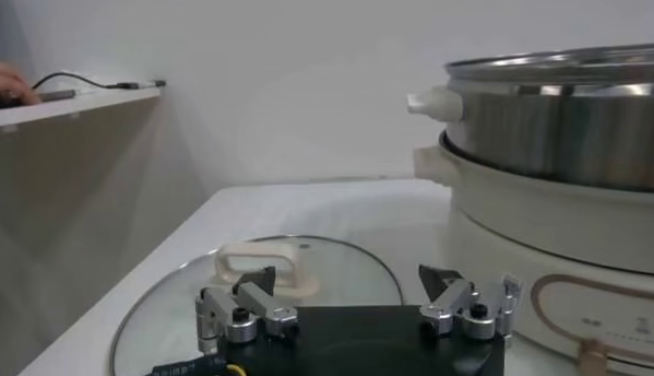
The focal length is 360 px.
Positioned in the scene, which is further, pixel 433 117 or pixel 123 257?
pixel 123 257

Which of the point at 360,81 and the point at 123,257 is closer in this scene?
the point at 360,81

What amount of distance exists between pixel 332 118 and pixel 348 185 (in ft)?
0.427

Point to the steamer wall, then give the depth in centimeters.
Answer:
(567,126), 21.9 centimeters

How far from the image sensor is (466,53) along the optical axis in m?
0.614

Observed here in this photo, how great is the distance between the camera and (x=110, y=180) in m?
0.770

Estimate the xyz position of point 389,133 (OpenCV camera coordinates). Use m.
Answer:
(0.118, -0.102, 0.678)

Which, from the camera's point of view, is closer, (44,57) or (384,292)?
(384,292)

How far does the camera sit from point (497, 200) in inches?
11.04

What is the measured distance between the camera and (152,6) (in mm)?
644

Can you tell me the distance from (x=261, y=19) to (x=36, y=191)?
25.01 inches

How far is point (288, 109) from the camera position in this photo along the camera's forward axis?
0.682m

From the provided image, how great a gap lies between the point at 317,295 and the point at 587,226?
0.252m

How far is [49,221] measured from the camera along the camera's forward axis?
821 mm

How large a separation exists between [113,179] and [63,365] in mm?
531

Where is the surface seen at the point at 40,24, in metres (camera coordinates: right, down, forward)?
(-0.542, -0.309, 0.677)

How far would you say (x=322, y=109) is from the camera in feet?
2.216

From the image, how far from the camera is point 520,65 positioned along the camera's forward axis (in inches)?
9.42
